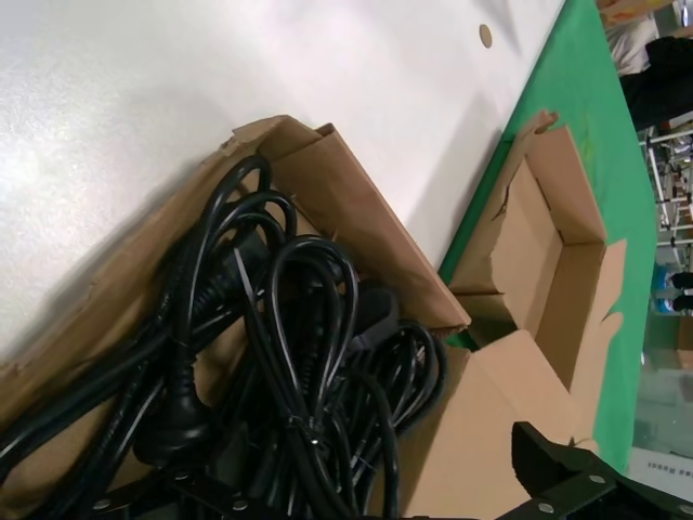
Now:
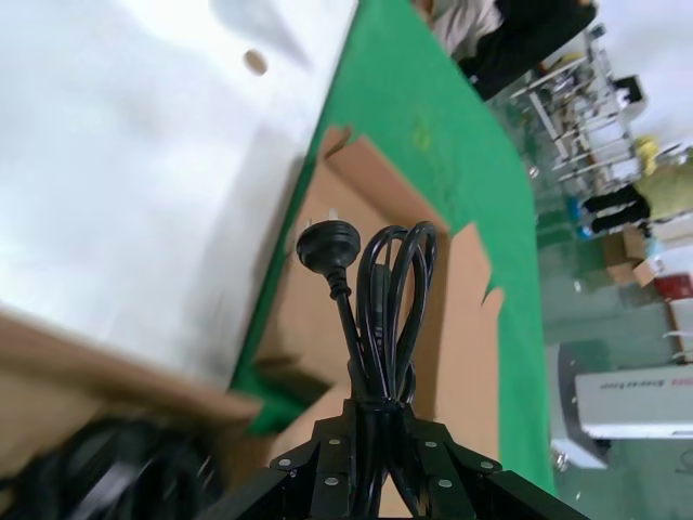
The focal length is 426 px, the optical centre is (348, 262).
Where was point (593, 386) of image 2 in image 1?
[642, 461]
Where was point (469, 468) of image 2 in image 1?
on the gripper
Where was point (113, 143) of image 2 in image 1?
[388, 69]
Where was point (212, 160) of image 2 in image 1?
[444, 110]
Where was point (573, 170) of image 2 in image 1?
[671, 239]
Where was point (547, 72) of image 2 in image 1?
[671, 131]
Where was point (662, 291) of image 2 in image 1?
out of view
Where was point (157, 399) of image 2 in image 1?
[402, 284]
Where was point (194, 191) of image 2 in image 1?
[429, 130]
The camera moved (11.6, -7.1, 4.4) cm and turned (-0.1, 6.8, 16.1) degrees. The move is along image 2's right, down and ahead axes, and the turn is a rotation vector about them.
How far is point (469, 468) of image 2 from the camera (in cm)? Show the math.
In image 1: it moves with the camera, so can't triangulate
Depth by eye ~ 10.7 cm
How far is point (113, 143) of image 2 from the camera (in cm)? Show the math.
In image 1: (388, 69)
Lens distortion: small
Without the rotation = (388, 69) rotated by (0.1, -6.8, -16.1) degrees = (283, 71)
Disparity in x = 283 - 113 = 170 px
Pixels from centre = 283 - 348 = -65 px
Depth = (focal length * move right - pixels from centre * move ahead) / disparity = (426 * 11.6 - (-65) * 4.4) / 170 = (4941.6 - (-286)) / 170 = 5227.6 / 170 = 30.8 cm
